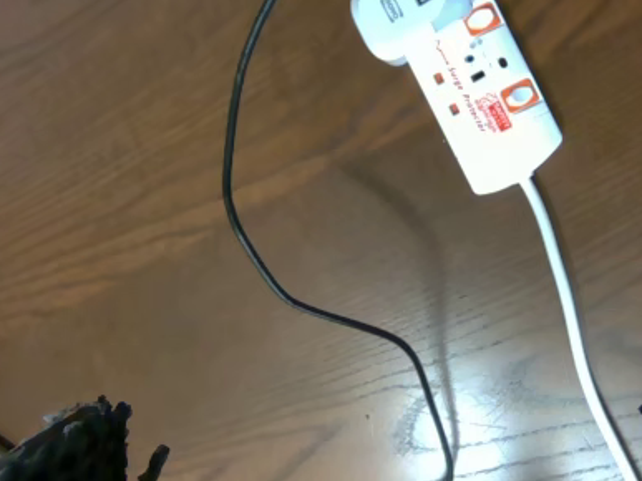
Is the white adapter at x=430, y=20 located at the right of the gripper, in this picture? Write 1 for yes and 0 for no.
1

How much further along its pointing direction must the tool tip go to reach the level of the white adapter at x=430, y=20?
Around 269 mm

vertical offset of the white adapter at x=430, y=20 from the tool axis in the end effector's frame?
54 mm up

